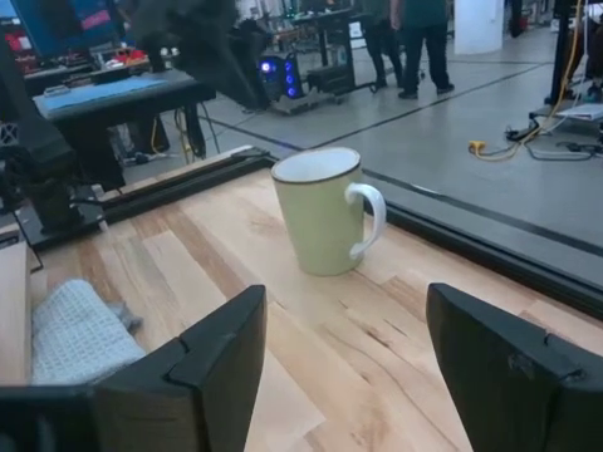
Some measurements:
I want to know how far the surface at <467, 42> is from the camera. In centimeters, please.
496.1
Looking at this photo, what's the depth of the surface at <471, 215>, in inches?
82.3
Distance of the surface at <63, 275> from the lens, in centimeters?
55.2
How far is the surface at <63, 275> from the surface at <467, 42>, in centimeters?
551.6
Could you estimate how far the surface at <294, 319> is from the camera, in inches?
15.6
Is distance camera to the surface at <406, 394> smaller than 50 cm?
yep
